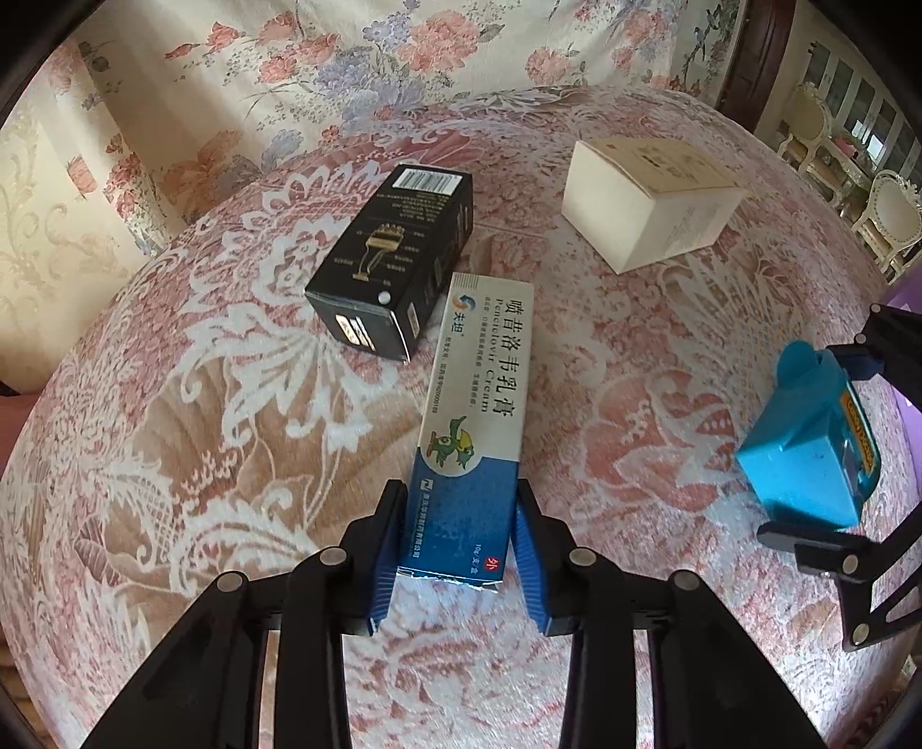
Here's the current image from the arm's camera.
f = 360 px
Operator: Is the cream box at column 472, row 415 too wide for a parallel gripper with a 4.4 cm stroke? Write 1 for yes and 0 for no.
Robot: 0
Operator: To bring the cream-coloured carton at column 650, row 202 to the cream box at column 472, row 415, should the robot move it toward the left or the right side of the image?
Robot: left
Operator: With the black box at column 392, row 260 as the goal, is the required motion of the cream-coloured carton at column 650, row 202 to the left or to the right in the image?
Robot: left
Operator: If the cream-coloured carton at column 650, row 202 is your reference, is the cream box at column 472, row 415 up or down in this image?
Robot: down
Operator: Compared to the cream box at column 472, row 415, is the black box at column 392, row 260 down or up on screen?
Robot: up
